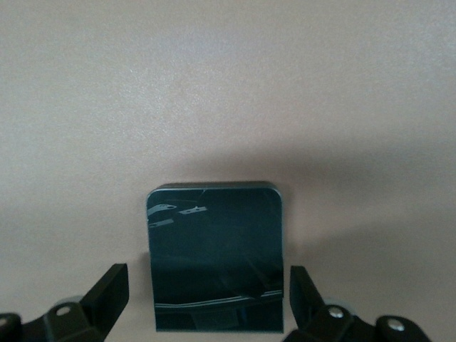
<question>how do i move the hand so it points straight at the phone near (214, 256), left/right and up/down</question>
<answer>right: 0.003 m and up: 0.016 m</answer>
